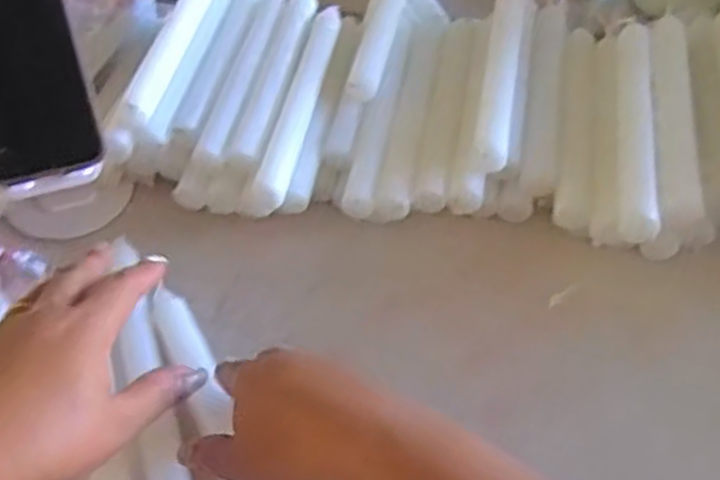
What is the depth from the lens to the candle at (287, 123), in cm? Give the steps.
Edge pixels: (332, 6), (257, 216)
Physical size across the view ≈ 15.7 cm
Size in the image = √((332 − 257)² + (216 − 6)²) = 223 px
Focal length ≈ 770 px
Depth = focal length × physical size ÷ size in the image = 770 × 15.7 ÷ 223 = 54.2 cm
